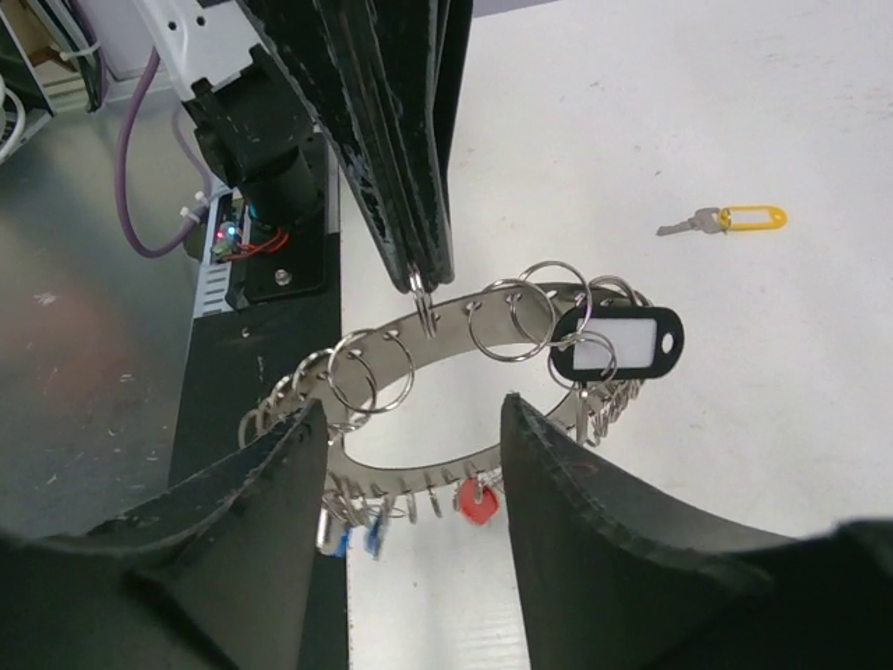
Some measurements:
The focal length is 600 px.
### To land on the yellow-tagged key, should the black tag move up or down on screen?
up

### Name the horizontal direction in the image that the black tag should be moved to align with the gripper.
left

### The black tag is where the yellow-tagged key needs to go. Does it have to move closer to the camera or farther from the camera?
closer

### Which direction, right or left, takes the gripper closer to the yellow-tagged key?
right

